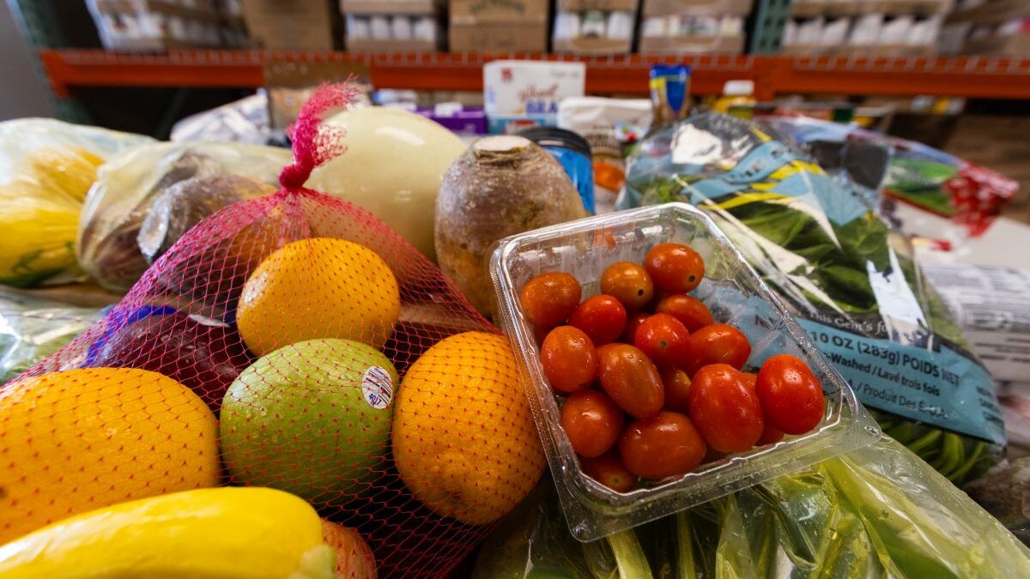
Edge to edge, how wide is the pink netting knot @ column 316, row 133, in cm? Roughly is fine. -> 3cm
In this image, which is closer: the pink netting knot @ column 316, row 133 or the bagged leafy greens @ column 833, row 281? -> the pink netting knot
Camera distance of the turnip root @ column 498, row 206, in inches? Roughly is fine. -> 14in
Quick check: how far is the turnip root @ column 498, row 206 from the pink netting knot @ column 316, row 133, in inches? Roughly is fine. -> 4in
